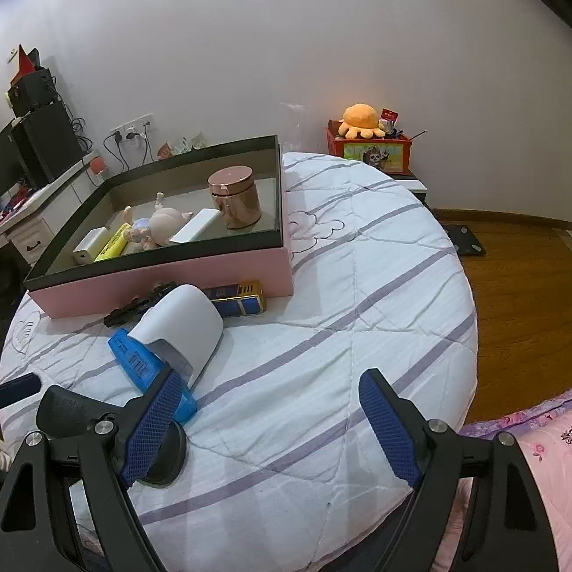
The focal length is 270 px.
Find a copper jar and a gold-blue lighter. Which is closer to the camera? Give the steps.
Copper jar: pixel (235, 198), depth ≈ 24.4 cm
Gold-blue lighter: pixel (241, 299), depth ≈ 19.2 cm
Compare the depths: 19.2 < 24.4
Closer: gold-blue lighter
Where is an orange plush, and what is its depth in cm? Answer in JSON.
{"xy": [361, 119], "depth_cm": 83.0}
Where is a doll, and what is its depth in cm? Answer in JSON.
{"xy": [162, 225], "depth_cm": 24.5}
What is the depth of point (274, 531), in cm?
10.2
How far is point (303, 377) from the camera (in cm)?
16.0
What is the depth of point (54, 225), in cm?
83.4
